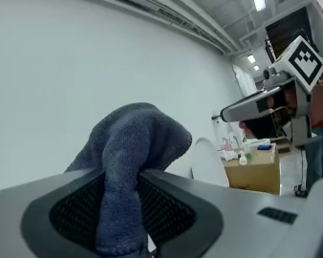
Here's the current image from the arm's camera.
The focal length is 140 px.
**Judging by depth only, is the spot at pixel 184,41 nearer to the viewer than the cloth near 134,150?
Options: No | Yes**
No

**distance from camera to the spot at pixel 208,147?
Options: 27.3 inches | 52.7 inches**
52.7 inches

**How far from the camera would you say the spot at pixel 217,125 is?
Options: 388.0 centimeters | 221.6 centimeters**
221.6 centimeters

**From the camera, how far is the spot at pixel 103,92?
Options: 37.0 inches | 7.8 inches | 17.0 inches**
37.0 inches

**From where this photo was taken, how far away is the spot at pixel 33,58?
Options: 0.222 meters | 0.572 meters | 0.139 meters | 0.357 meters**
0.572 meters

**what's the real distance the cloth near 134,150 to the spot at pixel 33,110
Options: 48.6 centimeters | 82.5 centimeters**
82.5 centimeters

